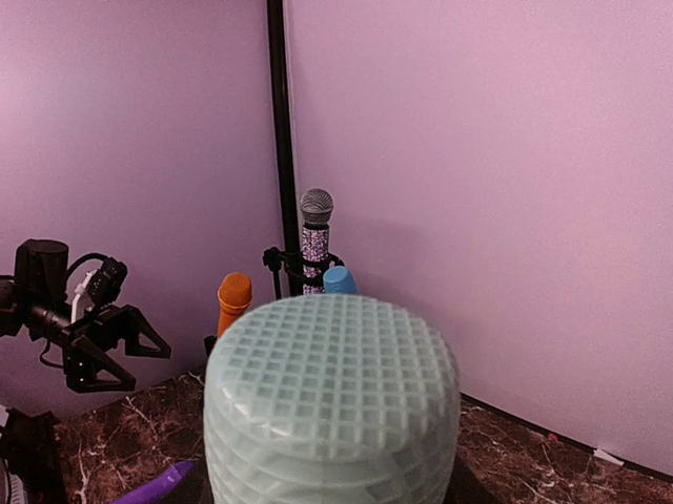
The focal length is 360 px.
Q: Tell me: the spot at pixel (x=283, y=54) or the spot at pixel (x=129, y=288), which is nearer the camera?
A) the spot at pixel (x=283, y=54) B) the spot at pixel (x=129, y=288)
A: B
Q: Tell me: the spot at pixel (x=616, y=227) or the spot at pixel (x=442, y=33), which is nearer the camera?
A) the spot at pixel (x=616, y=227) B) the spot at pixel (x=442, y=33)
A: A
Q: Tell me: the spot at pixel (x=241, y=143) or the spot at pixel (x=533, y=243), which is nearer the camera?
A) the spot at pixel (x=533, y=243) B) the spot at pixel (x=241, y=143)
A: A
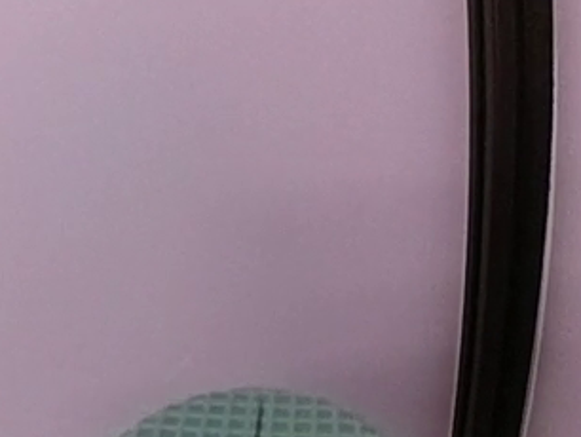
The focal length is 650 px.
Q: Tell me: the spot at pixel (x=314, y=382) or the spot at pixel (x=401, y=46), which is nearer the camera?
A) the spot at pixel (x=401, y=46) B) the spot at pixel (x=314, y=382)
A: A
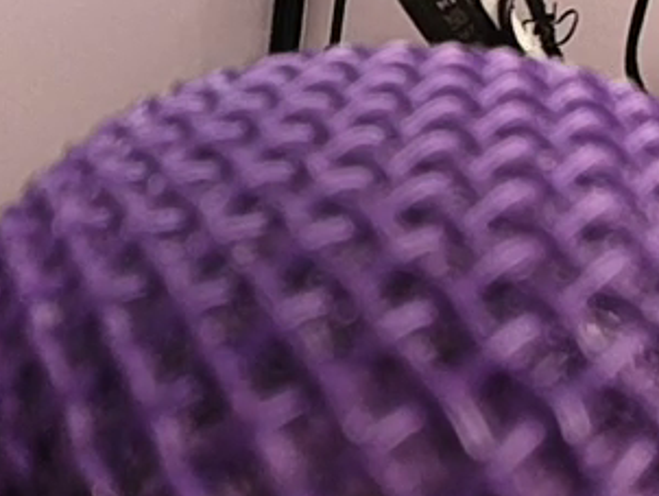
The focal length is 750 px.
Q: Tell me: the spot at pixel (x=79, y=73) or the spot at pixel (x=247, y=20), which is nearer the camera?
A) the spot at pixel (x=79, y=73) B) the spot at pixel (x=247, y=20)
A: A
